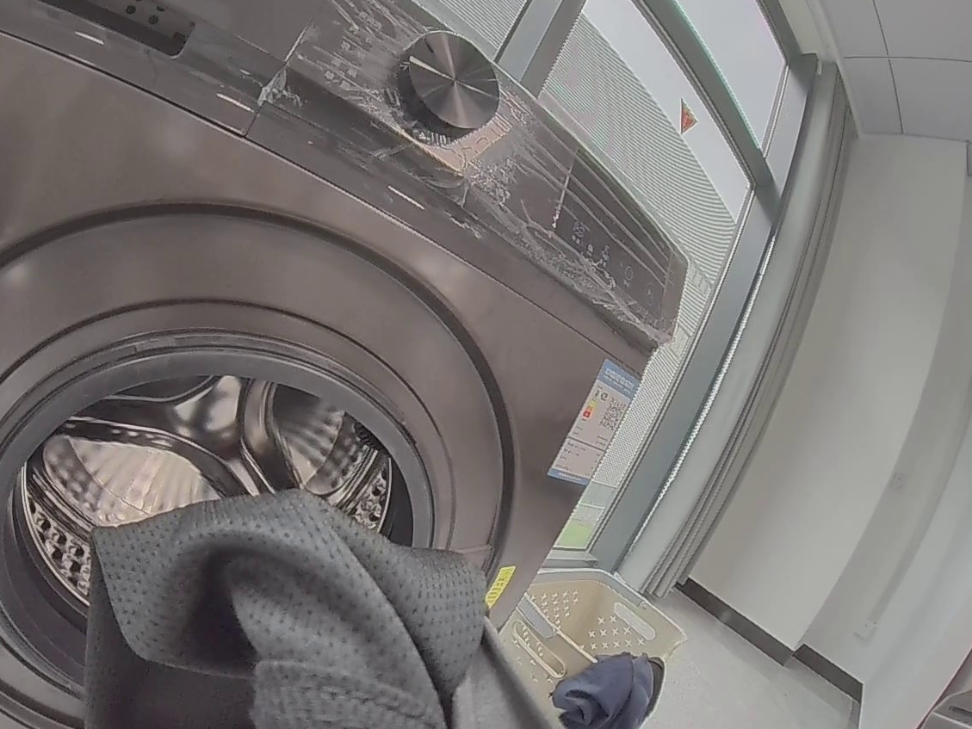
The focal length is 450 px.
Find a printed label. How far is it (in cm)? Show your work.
Position in the image: (611, 396)
Endpoints: (567, 480), (624, 368)
Apparent size = sqrt((624 - 567)^2 + (480 - 368)^2) = 126 px
Physical size: about 11.4 cm
Distance = focal length * physical size / apparent size = 450 * 11.4 / 126 = 40.7 cm
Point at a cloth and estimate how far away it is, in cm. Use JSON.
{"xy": [606, 699], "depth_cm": 49.8}
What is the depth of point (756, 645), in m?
1.659
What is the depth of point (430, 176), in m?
0.240
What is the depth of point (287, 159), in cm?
20.9
